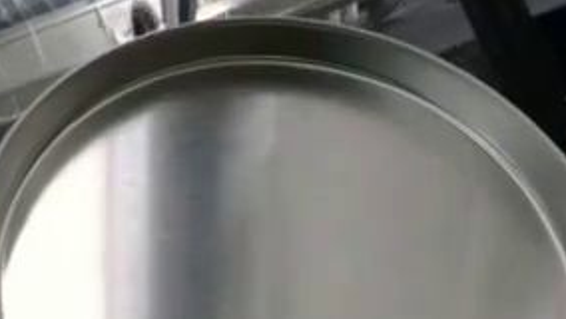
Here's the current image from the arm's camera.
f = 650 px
| the surface at column 293, row 236 depth | 3.8 inches |
| the surface at column 202, row 198 distance from viewpoint | 3.9 inches |
| farther from lens, the surface at column 329, row 122 or the surface at column 216, row 278 | the surface at column 329, row 122 |
